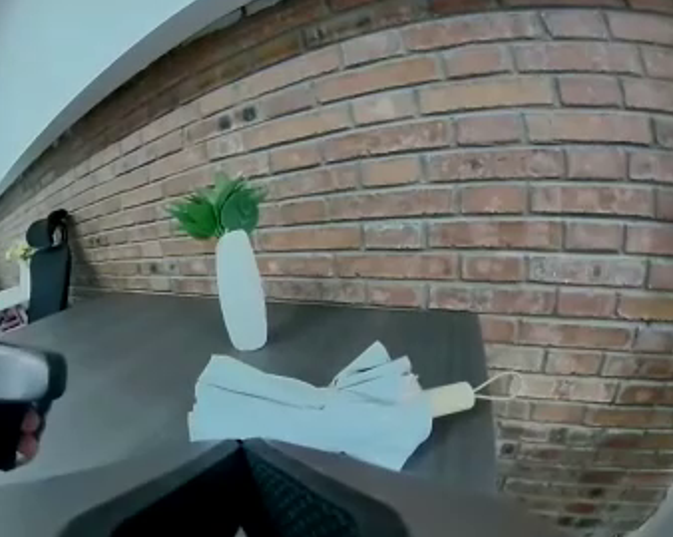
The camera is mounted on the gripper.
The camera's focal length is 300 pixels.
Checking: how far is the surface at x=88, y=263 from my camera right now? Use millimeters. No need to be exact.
1001 mm
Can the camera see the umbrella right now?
yes
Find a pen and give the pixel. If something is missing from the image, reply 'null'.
null
